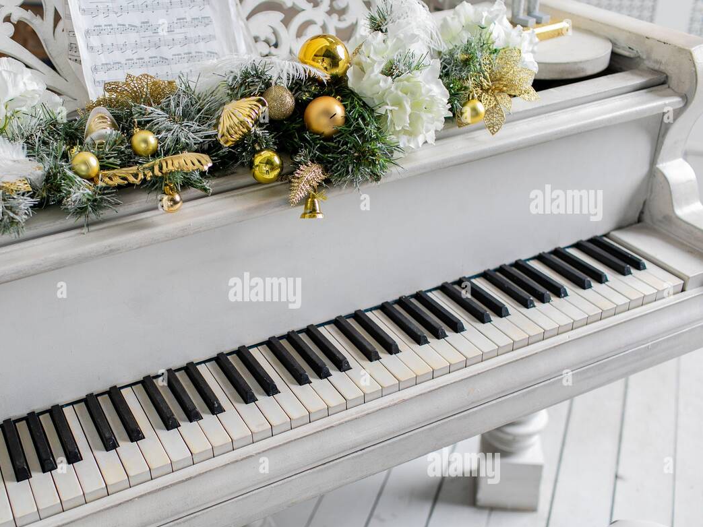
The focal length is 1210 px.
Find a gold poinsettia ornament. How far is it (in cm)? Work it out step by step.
Pixel: (501, 87)
Endpoints: (463, 126), (520, 50)
Size in pixels = √((520 − 463)² + (126 − 50)²) = 95 px
Physical size ≈ 13.5 cm
Depth = focal length × physical size ÷ size in pixels = 1210 × 13.5 ÷ 95 = 171.9 cm
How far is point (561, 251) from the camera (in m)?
1.94
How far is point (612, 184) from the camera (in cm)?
194.5
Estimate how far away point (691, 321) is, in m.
1.87
